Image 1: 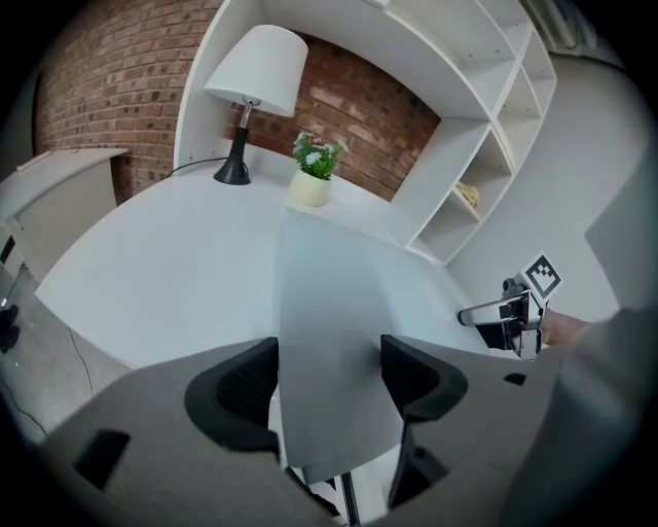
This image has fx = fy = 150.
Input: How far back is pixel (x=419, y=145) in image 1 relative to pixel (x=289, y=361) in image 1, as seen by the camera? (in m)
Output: About 0.465 m further away.
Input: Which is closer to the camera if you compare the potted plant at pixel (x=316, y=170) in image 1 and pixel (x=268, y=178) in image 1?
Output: The potted plant at pixel (x=316, y=170) in image 1 is nearer.
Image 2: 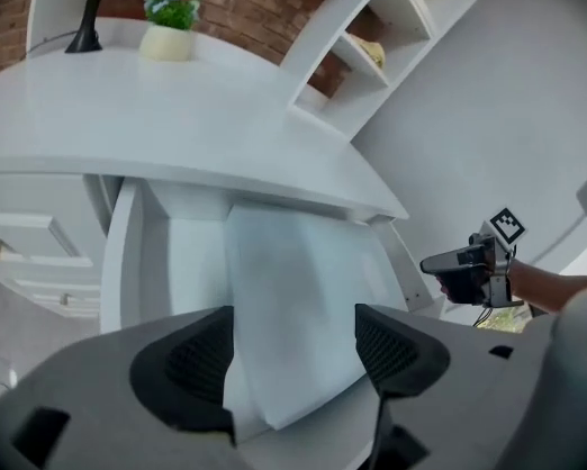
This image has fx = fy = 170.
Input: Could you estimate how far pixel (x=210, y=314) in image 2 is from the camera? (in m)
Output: 0.070 m or so.
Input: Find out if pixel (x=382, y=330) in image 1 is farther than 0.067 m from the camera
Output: Yes.
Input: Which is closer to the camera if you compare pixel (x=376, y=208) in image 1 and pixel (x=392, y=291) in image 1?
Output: It looks like pixel (x=392, y=291) in image 1 is nearer.
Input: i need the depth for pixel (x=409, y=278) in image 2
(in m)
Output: It's 0.395 m away.
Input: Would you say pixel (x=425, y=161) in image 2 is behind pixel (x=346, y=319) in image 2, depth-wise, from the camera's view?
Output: Yes.
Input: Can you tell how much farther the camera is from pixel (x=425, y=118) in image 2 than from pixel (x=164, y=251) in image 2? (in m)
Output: Pixel (x=425, y=118) in image 2 is 0.402 m farther back.
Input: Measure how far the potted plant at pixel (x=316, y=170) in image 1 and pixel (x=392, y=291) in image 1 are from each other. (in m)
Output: Close to 0.348 m.
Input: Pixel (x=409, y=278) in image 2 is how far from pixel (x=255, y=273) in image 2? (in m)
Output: ~0.420 m
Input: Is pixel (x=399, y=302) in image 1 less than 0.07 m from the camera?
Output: No.
